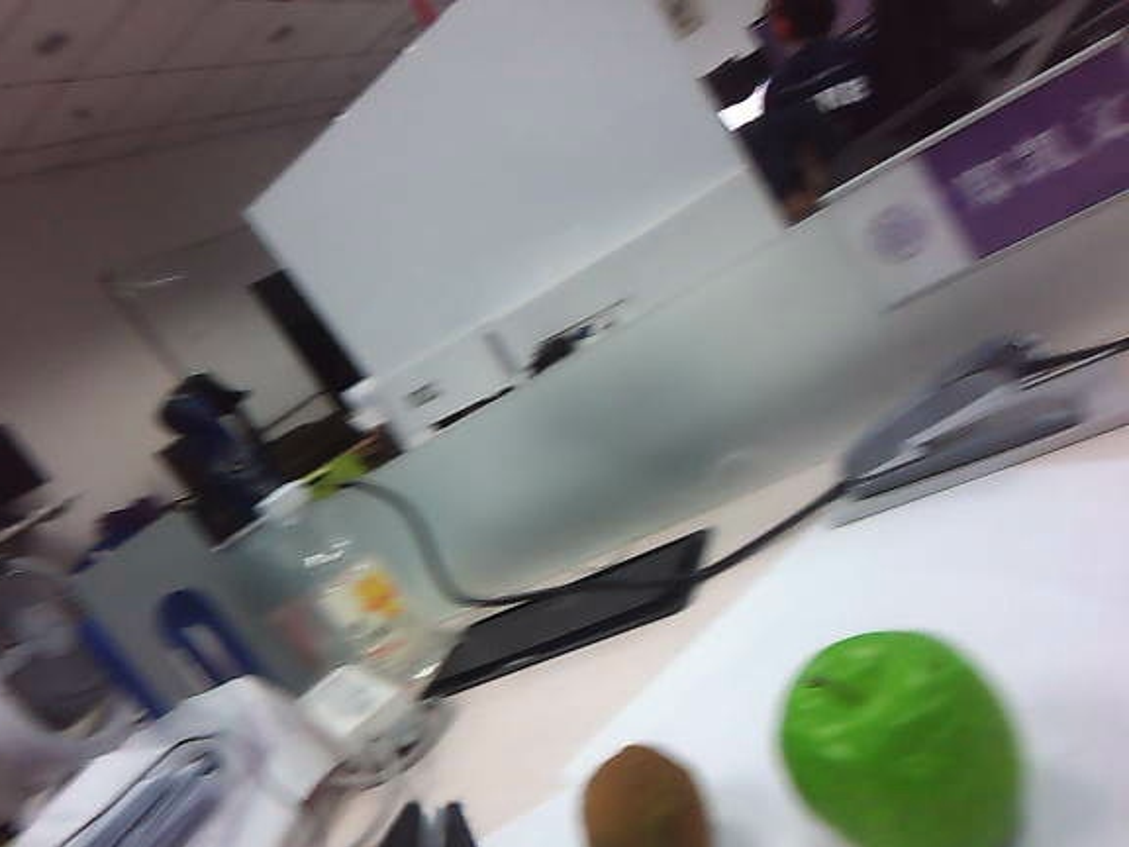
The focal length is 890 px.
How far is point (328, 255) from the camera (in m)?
0.980
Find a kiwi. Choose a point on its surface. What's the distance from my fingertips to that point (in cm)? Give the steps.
Where the fingertips would meet: at (429, 814), depth ≈ 9.6 cm
Kiwi: at (647, 828), depth ≈ 35.9 cm
Forward = object depth - fingertip depth = 35.9 - 9.6 = 26.3 cm
Right of the fingertips ≈ 6.3 cm
Down from the fingertips ≈ 10.8 cm
Distance = √(forward² + right² + down²) = √(26.3² + 6.3² + 10.8²) = 29.1 cm
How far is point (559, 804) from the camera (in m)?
0.487
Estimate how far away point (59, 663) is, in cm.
98.5
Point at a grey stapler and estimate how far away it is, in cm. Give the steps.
Pixel: (1004, 402)
Opposite edges: (951, 363), (990, 470)
Span in the image = √((990 - 951)² + (470 - 363)²) = 114 px
True span ≈ 6.7 cm
Distance = focal length · true span / span in the image = 890 · 6.7 / 114 = 52.3 cm
